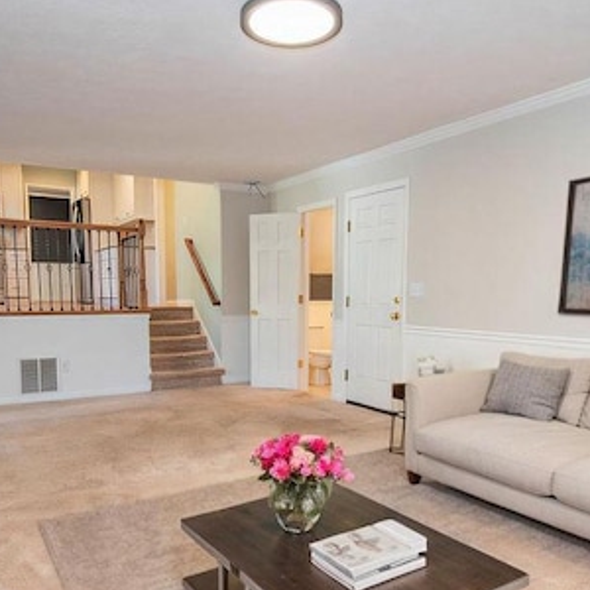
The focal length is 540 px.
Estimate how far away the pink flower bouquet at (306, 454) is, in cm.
174.1
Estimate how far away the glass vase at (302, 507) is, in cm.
178.7
